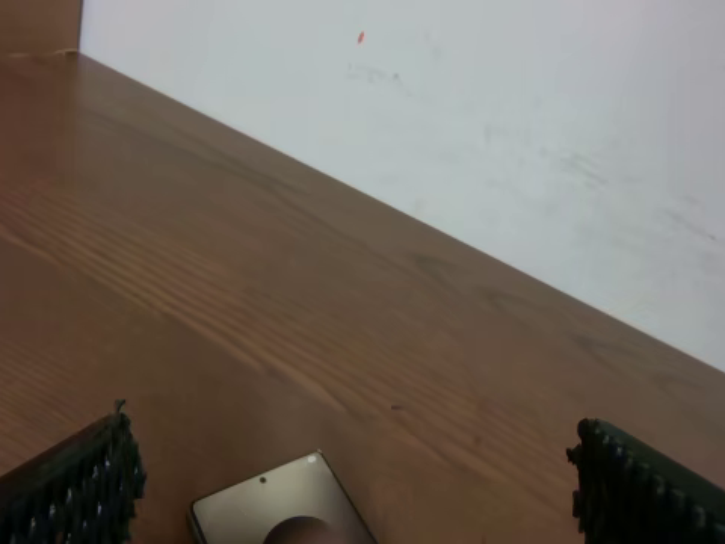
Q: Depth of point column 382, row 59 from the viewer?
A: 56.1 cm
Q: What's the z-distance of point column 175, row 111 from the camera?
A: 60.8 cm
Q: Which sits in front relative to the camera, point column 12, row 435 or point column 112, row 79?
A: point column 12, row 435
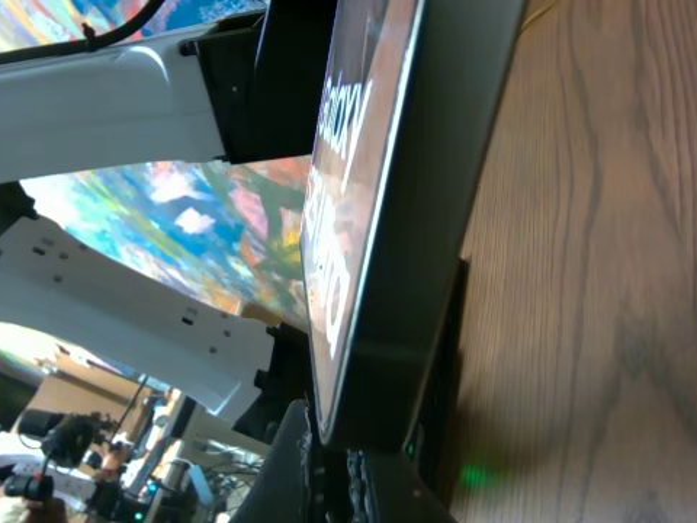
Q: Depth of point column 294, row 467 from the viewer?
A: 7.0 cm
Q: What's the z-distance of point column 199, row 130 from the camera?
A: 21.0 cm
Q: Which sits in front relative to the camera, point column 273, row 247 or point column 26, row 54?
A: point column 26, row 54
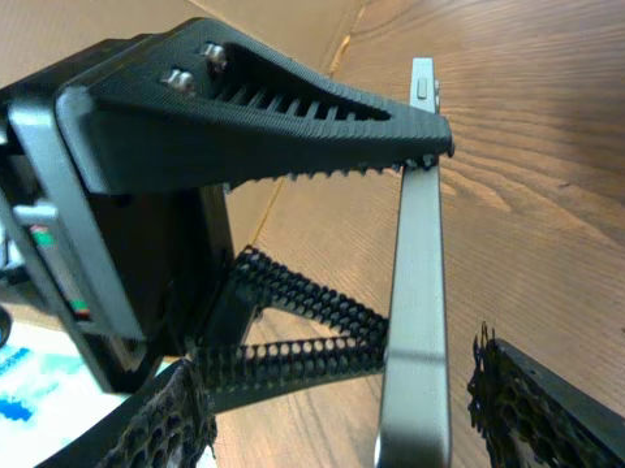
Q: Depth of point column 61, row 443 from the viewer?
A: 77.4 cm
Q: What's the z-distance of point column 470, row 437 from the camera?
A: 25.6 cm
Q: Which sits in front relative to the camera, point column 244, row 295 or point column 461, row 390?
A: point column 244, row 295
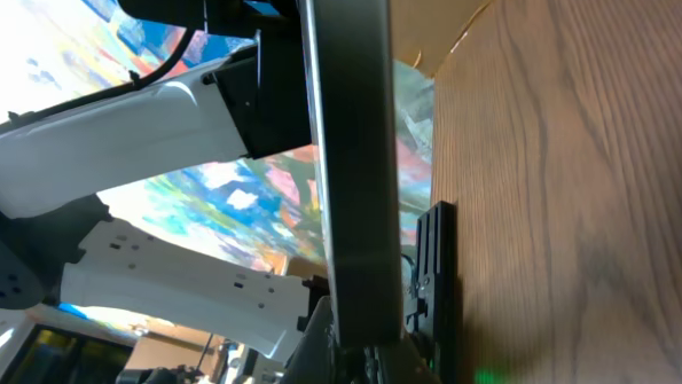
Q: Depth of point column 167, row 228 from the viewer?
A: 156.5 cm
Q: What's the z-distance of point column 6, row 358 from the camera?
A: 370.8 cm
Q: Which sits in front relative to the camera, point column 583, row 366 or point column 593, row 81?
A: point column 583, row 366
